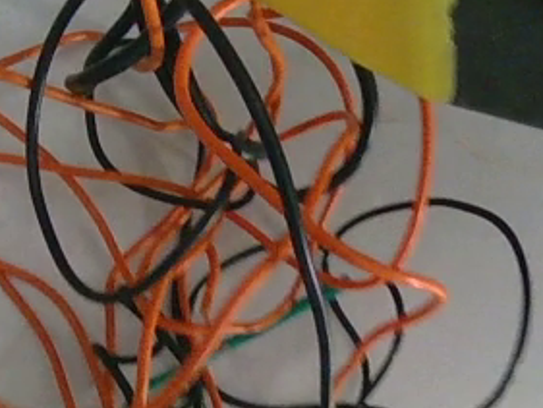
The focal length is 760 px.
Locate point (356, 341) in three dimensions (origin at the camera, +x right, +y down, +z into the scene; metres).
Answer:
(0.020, 0.032, 0.173)

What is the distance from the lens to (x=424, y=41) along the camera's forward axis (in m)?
0.09

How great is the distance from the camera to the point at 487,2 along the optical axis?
85 mm

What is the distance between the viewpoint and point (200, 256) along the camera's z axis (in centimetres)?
16.3

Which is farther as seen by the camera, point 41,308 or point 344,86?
point 344,86

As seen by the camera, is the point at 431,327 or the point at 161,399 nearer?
the point at 161,399

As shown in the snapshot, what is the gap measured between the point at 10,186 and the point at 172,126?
0.04m

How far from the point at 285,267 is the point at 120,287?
0.123 feet

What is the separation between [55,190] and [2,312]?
0.03 meters

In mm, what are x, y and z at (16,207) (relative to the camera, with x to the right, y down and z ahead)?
(-51, 1, 156)

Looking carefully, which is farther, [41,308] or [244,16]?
[244,16]

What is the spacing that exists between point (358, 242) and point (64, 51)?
77 mm

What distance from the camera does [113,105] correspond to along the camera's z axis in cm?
16.7

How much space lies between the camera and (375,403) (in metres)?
0.17

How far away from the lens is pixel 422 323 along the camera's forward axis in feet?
0.59

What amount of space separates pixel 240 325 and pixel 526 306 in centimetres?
7.8

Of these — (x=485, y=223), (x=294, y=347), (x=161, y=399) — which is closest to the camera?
(x=161, y=399)

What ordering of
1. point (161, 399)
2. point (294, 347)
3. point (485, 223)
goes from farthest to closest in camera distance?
point (485, 223) → point (294, 347) → point (161, 399)

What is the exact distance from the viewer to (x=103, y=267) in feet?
0.52

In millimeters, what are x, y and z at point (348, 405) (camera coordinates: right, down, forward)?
(18, 46, 170)

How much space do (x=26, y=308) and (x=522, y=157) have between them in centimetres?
12.8

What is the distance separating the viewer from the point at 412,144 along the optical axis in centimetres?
18.8

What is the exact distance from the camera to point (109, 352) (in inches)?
6.10
